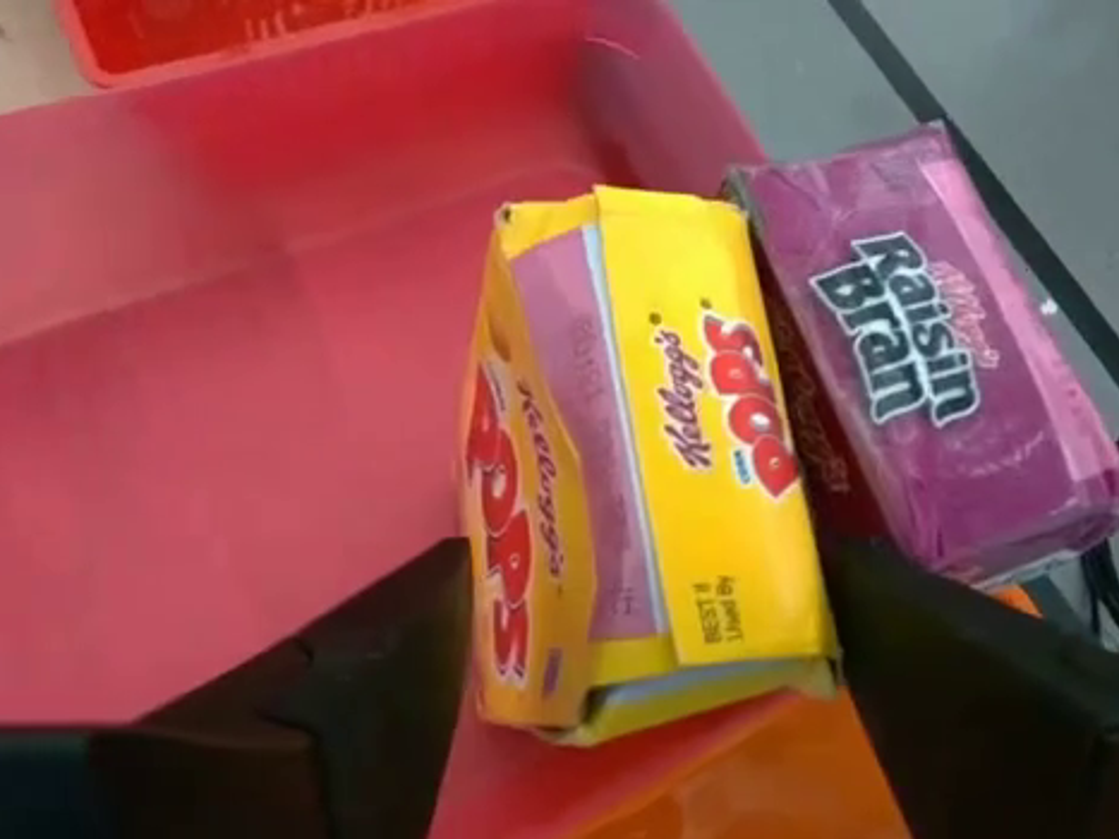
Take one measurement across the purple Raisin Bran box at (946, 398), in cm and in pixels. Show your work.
True span ≈ 7.2 cm
Edge pixels: (879, 143), (996, 584)
Span in pixels = √((996 − 879)² + (584 − 143)²) = 456 px
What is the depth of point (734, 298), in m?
0.109
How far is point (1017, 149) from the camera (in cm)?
151.7
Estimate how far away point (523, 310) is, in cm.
10.9
